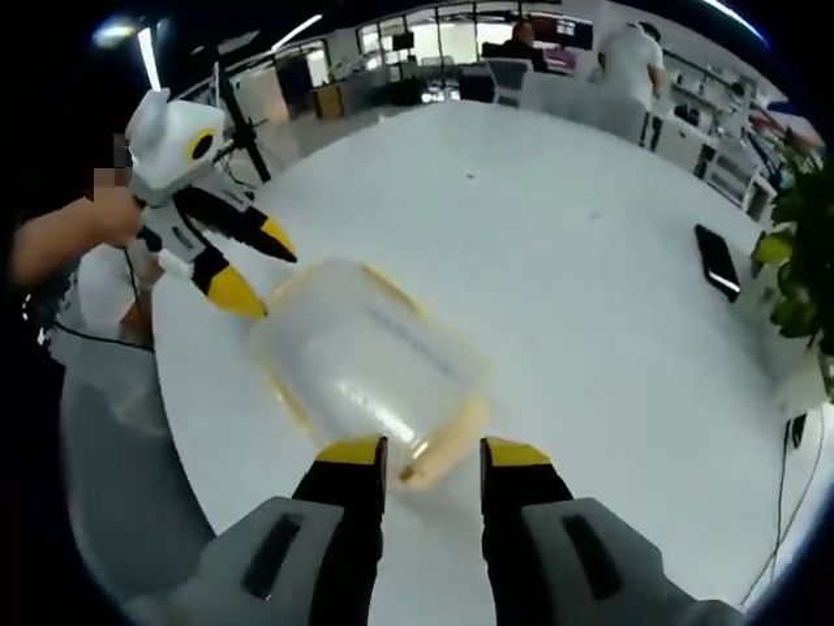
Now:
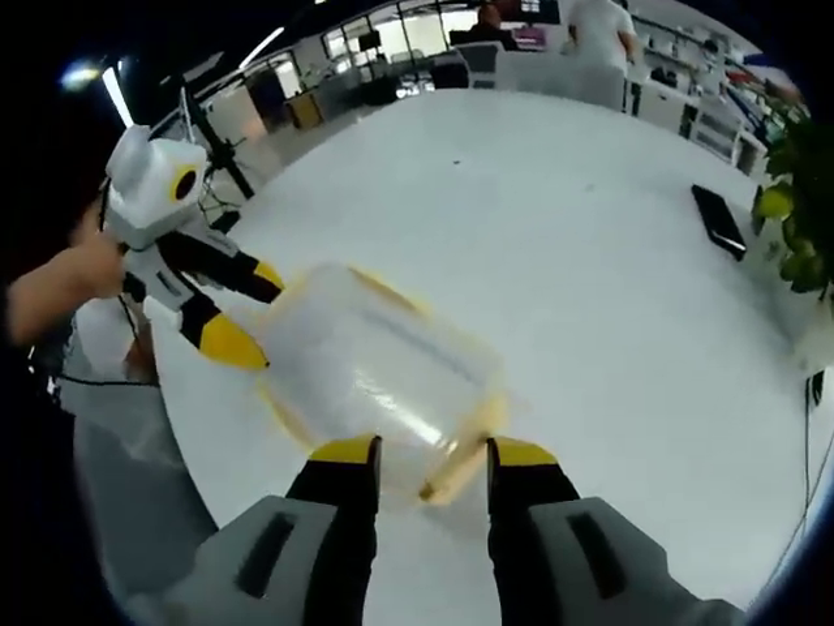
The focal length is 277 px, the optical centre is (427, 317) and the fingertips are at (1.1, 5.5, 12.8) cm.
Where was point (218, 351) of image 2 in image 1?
[224, 299]
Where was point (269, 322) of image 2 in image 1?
[275, 302]
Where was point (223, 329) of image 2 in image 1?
[230, 280]
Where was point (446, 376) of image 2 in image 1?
[437, 378]
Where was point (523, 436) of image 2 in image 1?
[513, 437]
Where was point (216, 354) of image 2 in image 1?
[222, 301]
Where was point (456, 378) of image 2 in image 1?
[446, 381]
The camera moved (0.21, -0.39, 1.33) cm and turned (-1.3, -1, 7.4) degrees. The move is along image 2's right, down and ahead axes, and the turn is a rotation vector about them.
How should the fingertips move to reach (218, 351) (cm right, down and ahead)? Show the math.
In image 1: (224, 299)
Lens distortion: too large to triangulate
Estimated depth ≈ 13.5 cm
Right of the camera ≈ -13.0 cm
Down from the camera ≈ 2.1 cm
From the fingertips = (right, down, depth) - fingertips = (-13.0, 2.1, 13.5) - (1.1, 5.5, 12.8) = (-14.1, -3.4, 0.7) cm
Between the fingers? no
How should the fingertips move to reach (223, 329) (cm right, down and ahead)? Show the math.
In image 1: (230, 280)
Lens distortion: too large to triangulate
Estimated depth ≈ 13.9 cm
Right of the camera ≈ -12.8 cm
Down from the camera ≈ 0.7 cm
From the fingertips = (right, down, depth) - fingertips = (-12.8, 0.7, 13.9) - (1.1, 5.5, 12.8) = (-13.9, -4.8, 1.1) cm
Between the fingers? no
